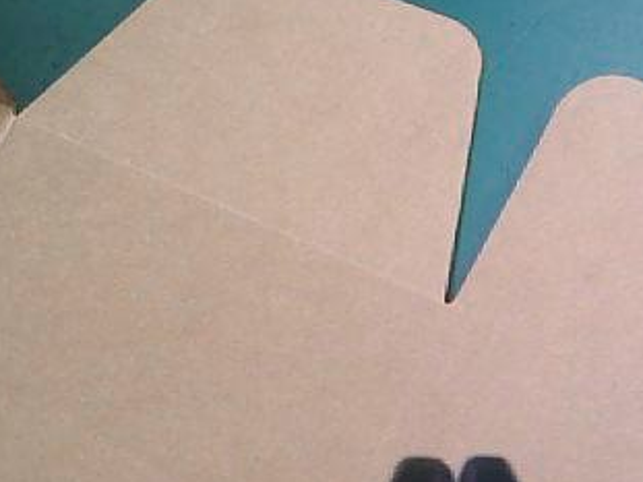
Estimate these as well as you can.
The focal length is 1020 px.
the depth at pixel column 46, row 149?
38.9 centimeters.
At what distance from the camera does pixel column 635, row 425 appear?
30.0 centimeters.
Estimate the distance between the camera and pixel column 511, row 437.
30.8 centimeters.
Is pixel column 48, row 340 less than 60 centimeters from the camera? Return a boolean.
True
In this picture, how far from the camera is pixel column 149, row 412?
33.4 centimeters.
